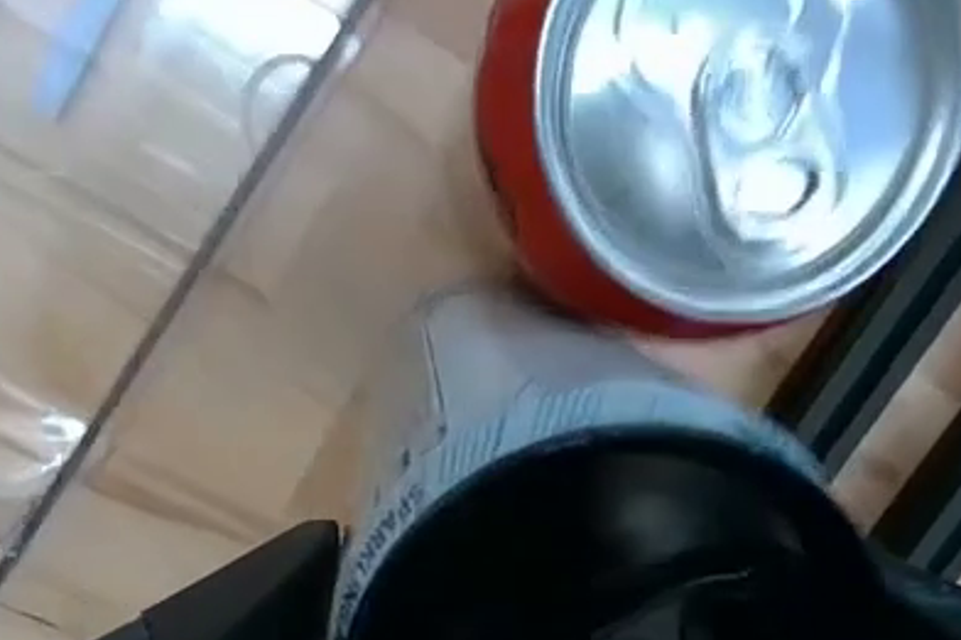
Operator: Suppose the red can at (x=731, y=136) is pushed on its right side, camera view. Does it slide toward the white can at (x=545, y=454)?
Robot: yes
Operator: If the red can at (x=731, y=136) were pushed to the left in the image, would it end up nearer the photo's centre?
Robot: yes
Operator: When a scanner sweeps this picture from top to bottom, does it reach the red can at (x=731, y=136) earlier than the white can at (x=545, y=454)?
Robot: yes
